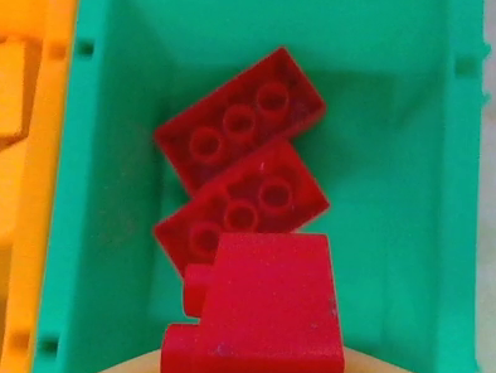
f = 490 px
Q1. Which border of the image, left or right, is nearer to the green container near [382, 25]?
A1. right

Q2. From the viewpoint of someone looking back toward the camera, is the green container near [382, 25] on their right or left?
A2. left

